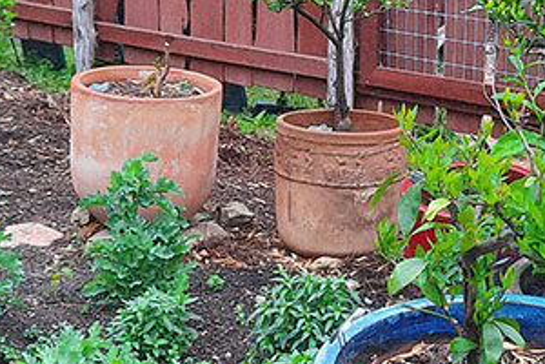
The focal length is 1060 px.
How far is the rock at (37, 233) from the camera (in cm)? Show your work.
Edge pixels: (5, 234), (63, 234)
True size: about 23.1 cm
Size in pixels = 63 - 5 = 58 px
Depth = focal length * true size / size in pixels = 1060 * 23.1 / 58 = 422.2 cm
